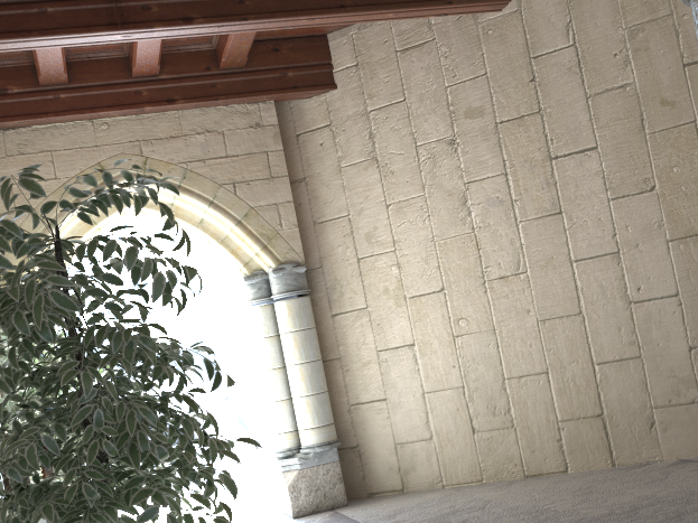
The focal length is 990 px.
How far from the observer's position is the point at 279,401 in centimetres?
711

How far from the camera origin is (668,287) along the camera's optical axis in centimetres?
605

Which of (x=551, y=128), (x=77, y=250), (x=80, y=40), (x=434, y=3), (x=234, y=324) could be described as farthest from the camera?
(x=234, y=324)

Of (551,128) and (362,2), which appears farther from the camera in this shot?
(551,128)

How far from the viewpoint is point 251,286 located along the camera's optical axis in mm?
7210

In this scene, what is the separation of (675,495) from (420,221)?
2753 millimetres

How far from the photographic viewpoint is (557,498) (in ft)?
18.1

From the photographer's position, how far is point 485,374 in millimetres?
6677

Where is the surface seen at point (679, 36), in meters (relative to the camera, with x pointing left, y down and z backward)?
(-2.01, -1.37, -6.01)

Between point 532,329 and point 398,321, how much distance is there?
1.01m

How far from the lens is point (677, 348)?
6.02 meters

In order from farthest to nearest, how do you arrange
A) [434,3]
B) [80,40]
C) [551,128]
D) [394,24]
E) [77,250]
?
1. [394,24]
2. [551,128]
3. [434,3]
4. [80,40]
5. [77,250]

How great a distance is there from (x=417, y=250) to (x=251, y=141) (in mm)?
1413

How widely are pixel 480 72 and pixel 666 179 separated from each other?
1461 mm

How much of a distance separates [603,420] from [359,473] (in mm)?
1902

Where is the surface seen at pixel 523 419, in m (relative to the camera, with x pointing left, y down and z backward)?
(-1.17, 1.06, -6.54)

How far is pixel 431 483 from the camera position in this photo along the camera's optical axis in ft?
22.6

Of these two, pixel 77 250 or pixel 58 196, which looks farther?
pixel 58 196

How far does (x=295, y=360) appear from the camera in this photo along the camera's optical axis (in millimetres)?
7029

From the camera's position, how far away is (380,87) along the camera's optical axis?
707 cm

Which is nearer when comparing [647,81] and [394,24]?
[647,81]

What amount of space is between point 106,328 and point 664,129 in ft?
14.9

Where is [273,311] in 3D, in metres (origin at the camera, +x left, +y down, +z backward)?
(0.54, 0.37, -7.19)
